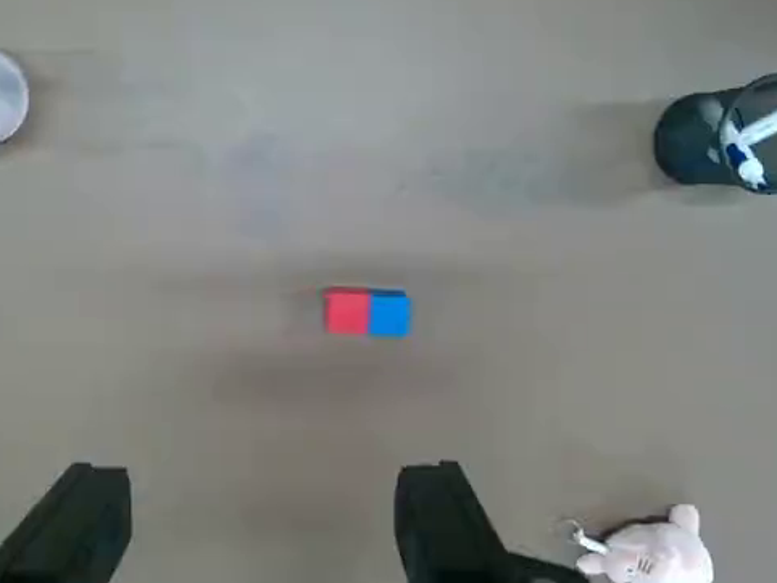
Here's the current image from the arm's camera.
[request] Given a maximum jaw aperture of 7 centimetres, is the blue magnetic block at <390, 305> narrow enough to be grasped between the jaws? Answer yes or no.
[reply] Yes
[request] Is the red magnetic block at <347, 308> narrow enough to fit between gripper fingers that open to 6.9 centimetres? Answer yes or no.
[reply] Yes
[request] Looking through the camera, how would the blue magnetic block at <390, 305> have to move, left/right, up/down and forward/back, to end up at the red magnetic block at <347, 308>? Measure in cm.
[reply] Left: 3.8 centimetres, down: 0.3 centimetres, back: 0.0 centimetres
